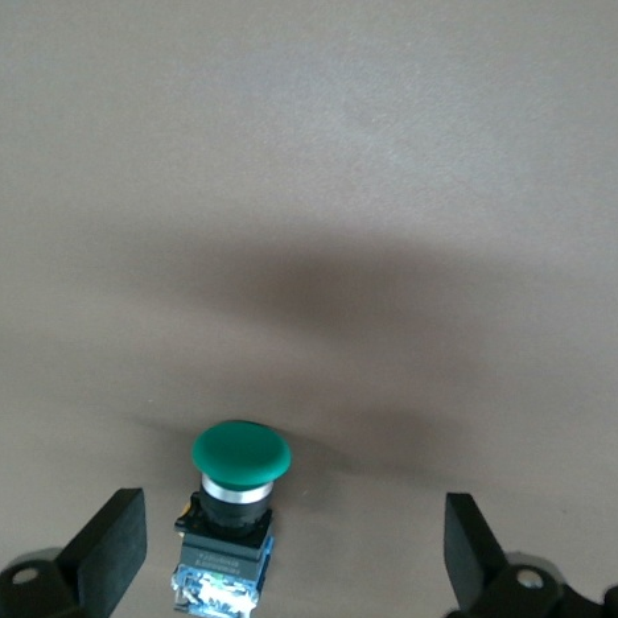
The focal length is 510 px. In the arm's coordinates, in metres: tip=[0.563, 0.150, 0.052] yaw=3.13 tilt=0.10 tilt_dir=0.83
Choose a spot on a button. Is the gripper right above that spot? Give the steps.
Button: at (238, 476)
Where the gripper would land: (315, 432)
Offset right in the image ≈ -0.026 m
Offset up in the image ≈ -0.003 m
Image right, in the arm's axes = (cos(yaw), sin(yaw)) = (cos(3.13), sin(3.13)) = (-1.000, 0.012)
Image up, in the arm's axes = (-sin(yaw), cos(yaw)) = (-0.012, -1.000)
Move = offset right × image right + offset up × image up = -0.026 × (-1.000, 0.012) + (-0.003) × (-0.012, -1.000) = (0.026, 0.003) m
Target = tip + move = (0.563, 0.150) + (0.026, 0.003) = (0.589, 0.153) m
Distance to move = √(0.026² + 0.003²) = 0.026 m
Lined up (within 0.02 m)? 0.026 ≥ 0.02, so no
